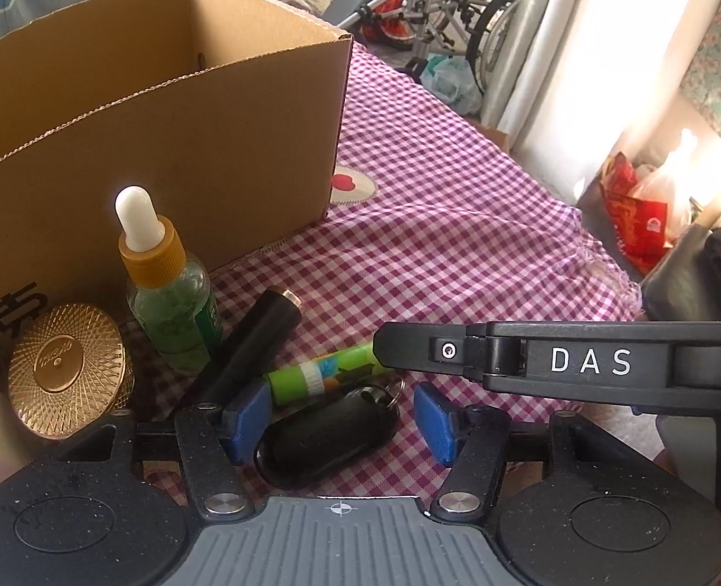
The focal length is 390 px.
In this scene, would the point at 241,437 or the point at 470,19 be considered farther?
the point at 470,19

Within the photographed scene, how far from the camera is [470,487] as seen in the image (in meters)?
0.067

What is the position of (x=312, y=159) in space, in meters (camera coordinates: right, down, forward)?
(-0.022, -0.064, 0.181)

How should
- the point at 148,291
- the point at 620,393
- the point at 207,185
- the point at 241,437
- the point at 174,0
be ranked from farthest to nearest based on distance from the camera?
the point at 174,0
the point at 207,185
the point at 148,291
the point at 241,437
the point at 620,393

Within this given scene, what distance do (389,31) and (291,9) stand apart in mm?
1585

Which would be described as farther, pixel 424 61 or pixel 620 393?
pixel 424 61

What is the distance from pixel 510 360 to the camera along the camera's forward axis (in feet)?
0.323

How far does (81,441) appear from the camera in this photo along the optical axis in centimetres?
7.1

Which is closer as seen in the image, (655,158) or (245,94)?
(245,94)

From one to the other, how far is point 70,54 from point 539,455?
0.358 m

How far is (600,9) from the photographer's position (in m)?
0.660

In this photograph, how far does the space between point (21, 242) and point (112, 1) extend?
0.733 ft

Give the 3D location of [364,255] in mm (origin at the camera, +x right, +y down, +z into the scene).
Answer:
(2, -20, 217)

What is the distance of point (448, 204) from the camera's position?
25.4 cm

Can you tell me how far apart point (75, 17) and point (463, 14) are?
1119 millimetres

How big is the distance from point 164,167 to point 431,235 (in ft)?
0.497

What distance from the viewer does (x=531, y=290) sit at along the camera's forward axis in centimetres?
22.2

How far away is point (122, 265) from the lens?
0.149m

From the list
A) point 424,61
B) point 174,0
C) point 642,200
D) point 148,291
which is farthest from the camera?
point 424,61

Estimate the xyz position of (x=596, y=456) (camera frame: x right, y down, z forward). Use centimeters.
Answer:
(5.6, 3.8, 7.5)

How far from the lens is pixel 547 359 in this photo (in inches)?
3.54

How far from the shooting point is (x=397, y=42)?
1470 millimetres

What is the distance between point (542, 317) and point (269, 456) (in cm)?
16.6
